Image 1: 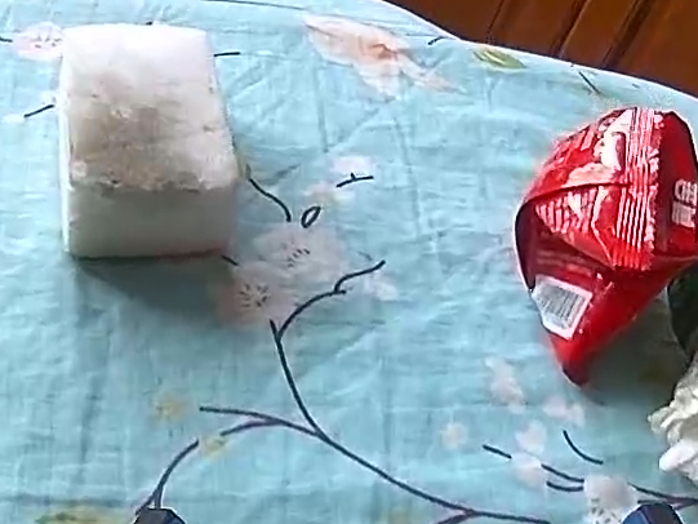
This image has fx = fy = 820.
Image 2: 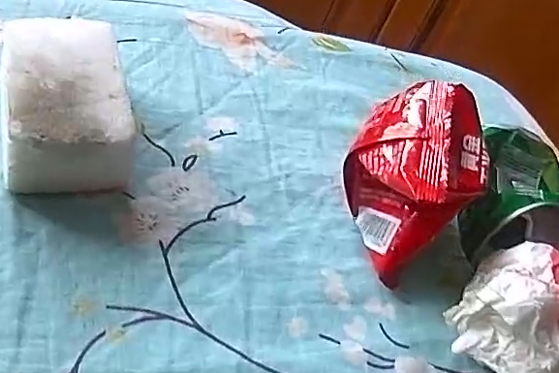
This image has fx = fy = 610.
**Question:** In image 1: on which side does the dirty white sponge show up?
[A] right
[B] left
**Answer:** B

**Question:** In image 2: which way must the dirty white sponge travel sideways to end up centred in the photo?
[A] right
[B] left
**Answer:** A

